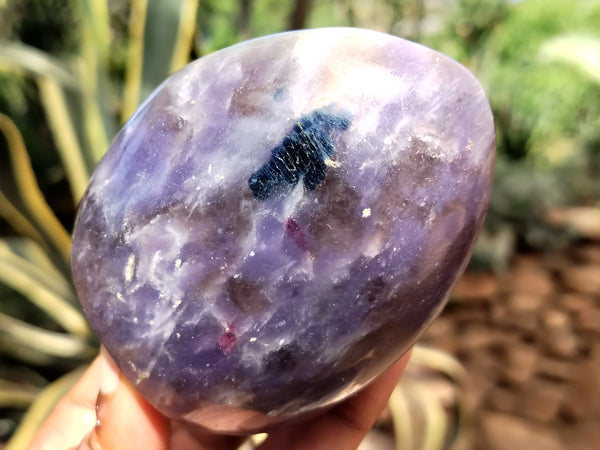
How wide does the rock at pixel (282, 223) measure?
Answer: 6.8 cm.
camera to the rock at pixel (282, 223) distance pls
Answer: 15.9 cm.
